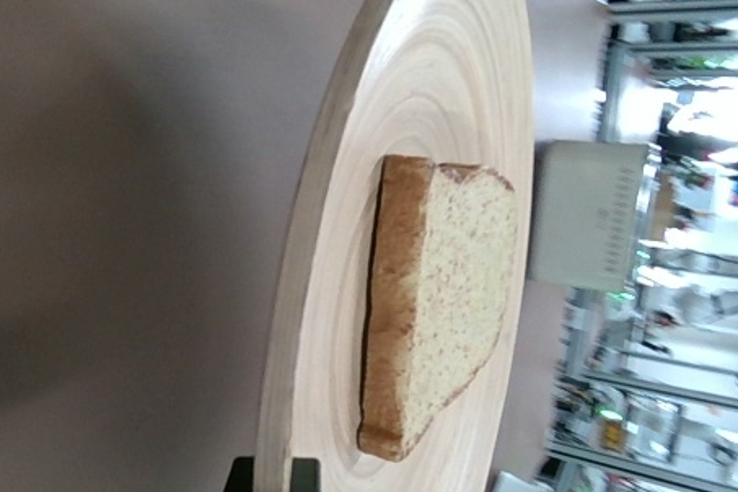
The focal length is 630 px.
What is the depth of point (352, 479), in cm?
24.7
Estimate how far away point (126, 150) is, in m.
0.294
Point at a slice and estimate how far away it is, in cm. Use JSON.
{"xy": [445, 220], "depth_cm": 24.3}
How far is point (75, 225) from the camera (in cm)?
27.5
